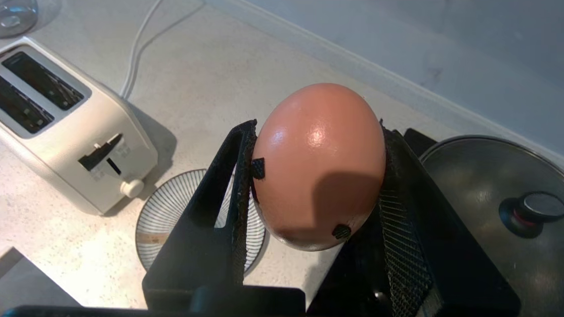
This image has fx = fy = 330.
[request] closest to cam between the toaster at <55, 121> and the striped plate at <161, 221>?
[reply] The toaster
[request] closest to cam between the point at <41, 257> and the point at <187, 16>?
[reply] The point at <41, 257>
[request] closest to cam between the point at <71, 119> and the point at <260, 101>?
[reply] The point at <71, 119>
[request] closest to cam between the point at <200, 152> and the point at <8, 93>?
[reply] The point at <8, 93>
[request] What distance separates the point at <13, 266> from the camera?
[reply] 47.7 centimeters
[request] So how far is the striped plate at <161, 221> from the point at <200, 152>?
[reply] 13.3 centimeters
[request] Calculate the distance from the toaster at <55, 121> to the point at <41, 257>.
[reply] 20.7 centimeters
